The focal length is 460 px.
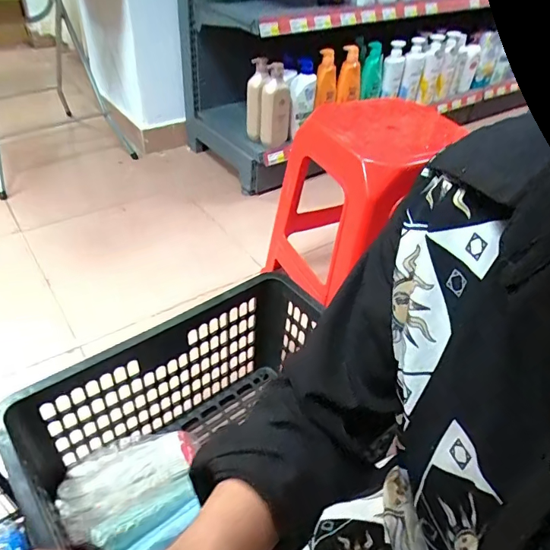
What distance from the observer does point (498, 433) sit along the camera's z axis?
235 mm

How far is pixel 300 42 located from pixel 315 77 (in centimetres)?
11.2

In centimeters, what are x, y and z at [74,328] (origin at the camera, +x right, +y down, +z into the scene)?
(-74.7, 20.0, 171.1)

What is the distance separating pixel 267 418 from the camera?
348 mm

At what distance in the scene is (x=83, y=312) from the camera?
5.404 feet

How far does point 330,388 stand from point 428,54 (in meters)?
1.538

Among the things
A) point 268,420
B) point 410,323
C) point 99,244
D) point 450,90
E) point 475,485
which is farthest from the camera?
point 450,90

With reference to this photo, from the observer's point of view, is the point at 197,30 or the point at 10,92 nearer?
the point at 197,30

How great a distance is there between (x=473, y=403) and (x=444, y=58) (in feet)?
5.439

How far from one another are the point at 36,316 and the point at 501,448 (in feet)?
5.531

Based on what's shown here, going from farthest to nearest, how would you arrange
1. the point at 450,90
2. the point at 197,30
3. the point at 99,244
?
1. the point at 450,90
2. the point at 99,244
3. the point at 197,30

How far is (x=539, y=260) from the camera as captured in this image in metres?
0.216

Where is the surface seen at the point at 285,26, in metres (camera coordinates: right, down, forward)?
(0.026, -0.637, 1.175)

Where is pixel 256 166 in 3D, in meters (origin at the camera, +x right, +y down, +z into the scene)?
(-0.056, -0.327, 1.385)

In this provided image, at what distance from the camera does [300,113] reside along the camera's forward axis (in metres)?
1.345

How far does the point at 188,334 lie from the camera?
29.59 inches

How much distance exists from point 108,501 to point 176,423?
186 millimetres

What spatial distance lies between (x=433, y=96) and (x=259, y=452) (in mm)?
1649

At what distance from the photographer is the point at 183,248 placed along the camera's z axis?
1662 mm

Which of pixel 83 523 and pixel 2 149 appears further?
pixel 2 149

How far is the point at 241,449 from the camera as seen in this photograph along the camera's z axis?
12.62 inches

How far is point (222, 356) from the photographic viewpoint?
0.852 m
